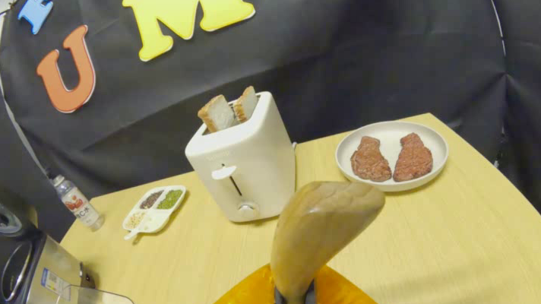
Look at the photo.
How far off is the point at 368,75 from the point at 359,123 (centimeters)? Roughly 15.8 centimeters in a straight line.
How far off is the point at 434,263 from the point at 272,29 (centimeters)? Roughly 64.8 centimeters in a straight line.
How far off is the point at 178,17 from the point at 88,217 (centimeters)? Roughly 67.9 centimeters in a straight line.
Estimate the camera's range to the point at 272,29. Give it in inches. Approximately 22.2 inches.
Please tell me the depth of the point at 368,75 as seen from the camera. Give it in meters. 0.594 meters or so.
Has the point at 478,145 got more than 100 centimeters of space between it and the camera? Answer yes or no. no
